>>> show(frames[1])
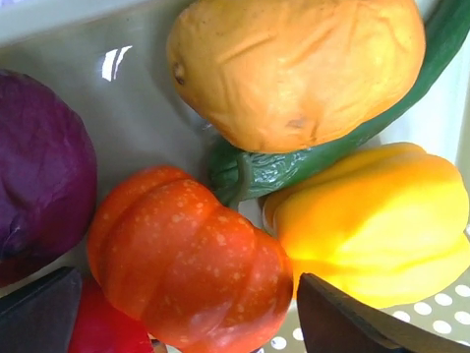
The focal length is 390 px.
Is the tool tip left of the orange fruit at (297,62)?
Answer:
yes
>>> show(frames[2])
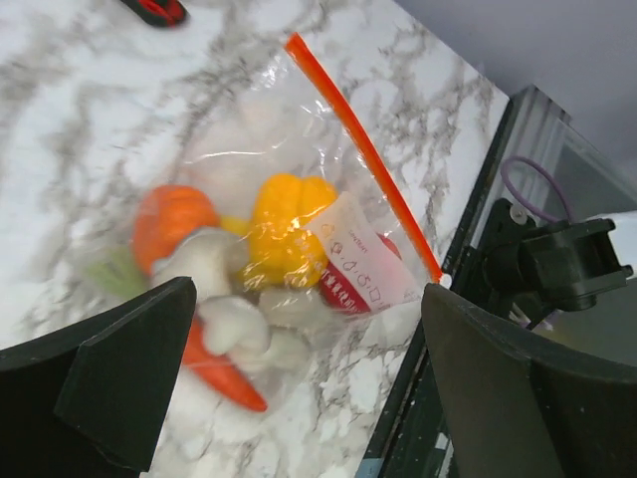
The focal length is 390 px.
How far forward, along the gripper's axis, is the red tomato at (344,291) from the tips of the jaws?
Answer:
3.5 in
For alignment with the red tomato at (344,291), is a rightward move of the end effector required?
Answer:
yes
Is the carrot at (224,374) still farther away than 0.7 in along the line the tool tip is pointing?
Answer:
yes
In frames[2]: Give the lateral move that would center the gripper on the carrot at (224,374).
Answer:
2.9 in left
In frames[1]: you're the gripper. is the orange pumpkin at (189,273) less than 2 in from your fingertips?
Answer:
yes
